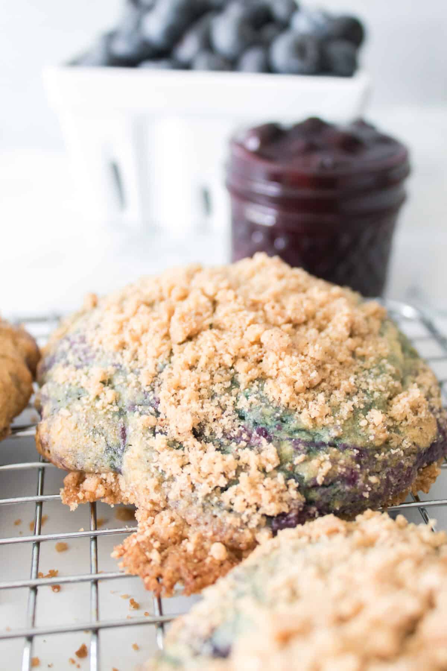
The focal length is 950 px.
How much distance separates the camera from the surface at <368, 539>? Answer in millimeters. 233 millimeters.
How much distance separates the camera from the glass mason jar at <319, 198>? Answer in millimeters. 333 millimeters.
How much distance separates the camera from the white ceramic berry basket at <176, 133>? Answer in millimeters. 399 millimeters.
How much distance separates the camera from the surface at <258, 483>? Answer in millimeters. 247 millimeters.
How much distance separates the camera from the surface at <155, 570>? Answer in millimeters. 244 millimeters.
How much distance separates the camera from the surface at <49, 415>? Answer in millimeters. 268 millimeters.
